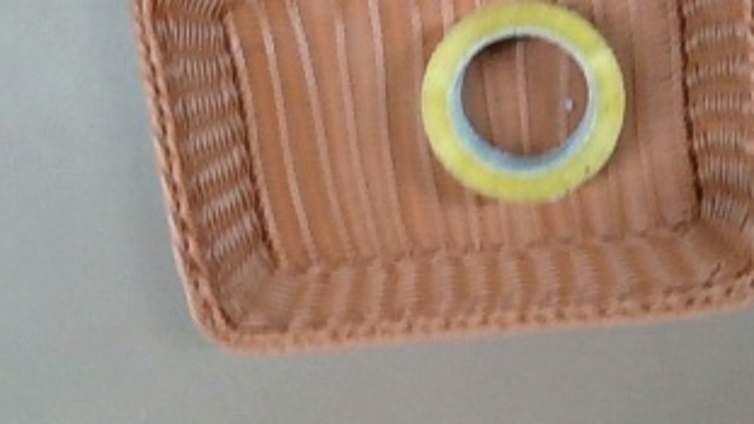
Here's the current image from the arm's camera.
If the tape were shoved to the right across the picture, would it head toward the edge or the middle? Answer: the edge
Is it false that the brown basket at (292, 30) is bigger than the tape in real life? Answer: no
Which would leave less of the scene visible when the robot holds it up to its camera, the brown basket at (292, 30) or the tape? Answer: the brown basket
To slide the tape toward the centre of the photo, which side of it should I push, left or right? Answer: right
